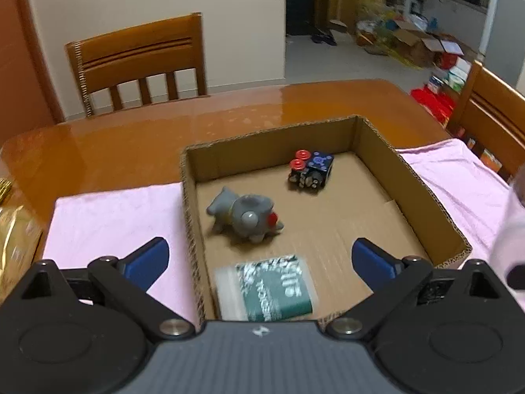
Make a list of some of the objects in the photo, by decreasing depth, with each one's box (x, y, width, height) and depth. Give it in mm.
1. cardboard box: [393, 27, 51, 40]; 2502 mm
2. green white container: [448, 71, 17, 21]; 1478 mm
3. red plastic bag: [410, 85, 45, 41]; 1415 mm
4. wooden chair: [65, 13, 142, 104]; 671 mm
5. blue red toy: [288, 150, 46, 40]; 362 mm
6. cardboard box: [181, 116, 290, 207]; 361 mm
7. pink cloth: [44, 183, 154, 141]; 336 mm
8. gray plush toy: [207, 187, 77, 56]; 281 mm
9. green white container: [215, 255, 102, 67]; 229 mm

